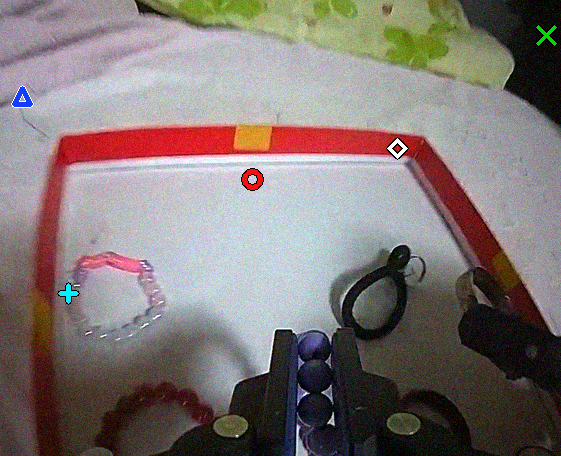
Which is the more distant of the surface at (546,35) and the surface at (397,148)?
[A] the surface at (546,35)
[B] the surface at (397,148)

A

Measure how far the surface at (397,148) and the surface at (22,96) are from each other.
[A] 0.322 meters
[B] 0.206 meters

A

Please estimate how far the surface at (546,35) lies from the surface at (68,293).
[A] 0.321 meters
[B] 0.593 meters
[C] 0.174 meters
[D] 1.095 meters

D

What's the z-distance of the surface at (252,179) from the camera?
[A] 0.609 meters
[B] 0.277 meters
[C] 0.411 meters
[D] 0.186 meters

B

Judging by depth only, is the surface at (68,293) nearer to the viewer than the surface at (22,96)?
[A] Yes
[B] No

A

